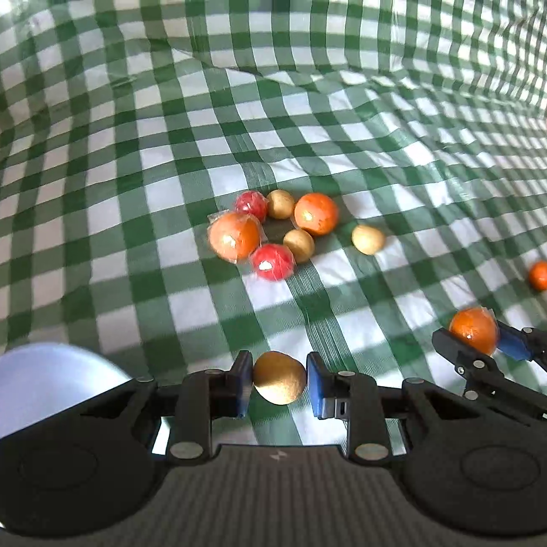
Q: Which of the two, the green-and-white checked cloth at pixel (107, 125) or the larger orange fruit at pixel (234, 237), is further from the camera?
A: Probably the green-and-white checked cloth.
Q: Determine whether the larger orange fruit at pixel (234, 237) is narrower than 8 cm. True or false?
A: True.
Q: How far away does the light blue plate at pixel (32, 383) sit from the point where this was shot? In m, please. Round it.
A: About 0.16 m.
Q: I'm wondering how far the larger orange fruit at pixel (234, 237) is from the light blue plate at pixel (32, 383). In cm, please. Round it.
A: Roughly 19 cm in a straight line.
